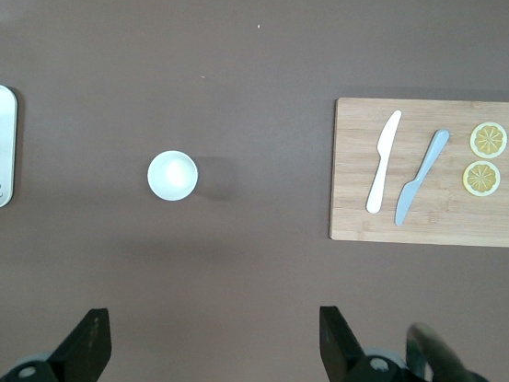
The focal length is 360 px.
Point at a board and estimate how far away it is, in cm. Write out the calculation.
Position in the image: (428, 172)
Edge pixels: (429, 243), (434, 100)
Size in the image = √((434 − 429)² + (243 − 100)²) = 143 px
Actual size ≈ 23.6 cm
Distance from the camera = focal length × actual size / size in the image = 360 × 23.6 / 143 = 59.4 cm
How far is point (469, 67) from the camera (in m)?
0.585
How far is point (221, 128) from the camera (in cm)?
61.5
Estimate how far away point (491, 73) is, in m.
0.583
